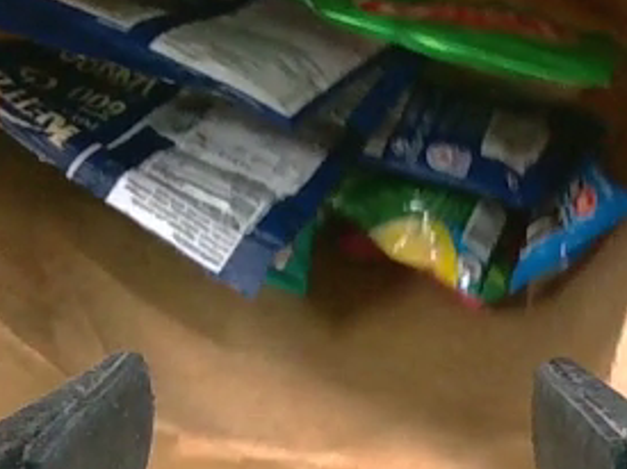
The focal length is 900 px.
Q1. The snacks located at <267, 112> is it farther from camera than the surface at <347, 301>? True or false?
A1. False

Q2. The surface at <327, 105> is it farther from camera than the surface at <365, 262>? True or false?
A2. False

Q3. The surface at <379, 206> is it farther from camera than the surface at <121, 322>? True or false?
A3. True

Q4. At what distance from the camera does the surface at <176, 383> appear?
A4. 31.1cm

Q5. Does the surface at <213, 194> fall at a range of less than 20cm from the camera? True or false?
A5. False

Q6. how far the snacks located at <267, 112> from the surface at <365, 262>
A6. 12.0cm

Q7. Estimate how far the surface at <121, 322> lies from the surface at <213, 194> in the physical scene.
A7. 5.7cm

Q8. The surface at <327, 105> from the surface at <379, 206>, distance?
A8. 6.1cm

